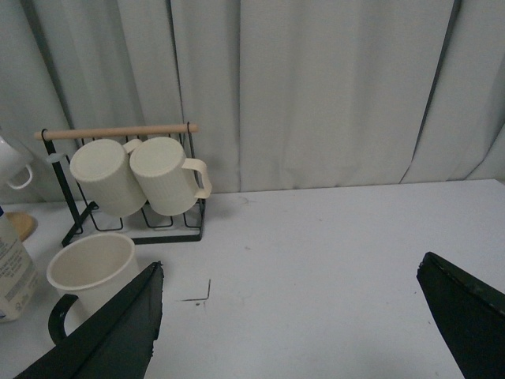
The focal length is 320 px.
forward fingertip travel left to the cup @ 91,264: 9 in
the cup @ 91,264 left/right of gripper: left
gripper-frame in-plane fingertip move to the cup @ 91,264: left: 9 in / down: 8 in
